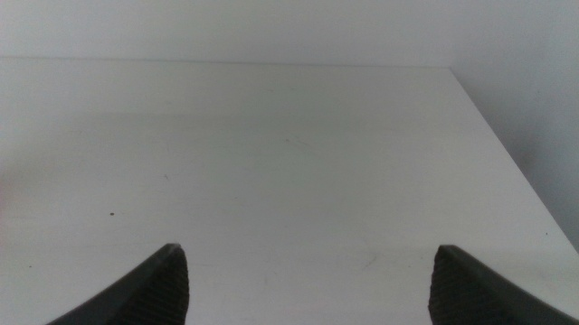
Out of point (93, 79) and point (175, 125), the one further from the camera is point (93, 79).
The segment joining point (93, 79) and point (543, 231) has a length of 22.0 in.
The nearer to the camera, of point (543, 231) and point (351, 103), is point (543, 231).
Straight-line distance, point (108, 211) to point (351, 103): 12.5 in.
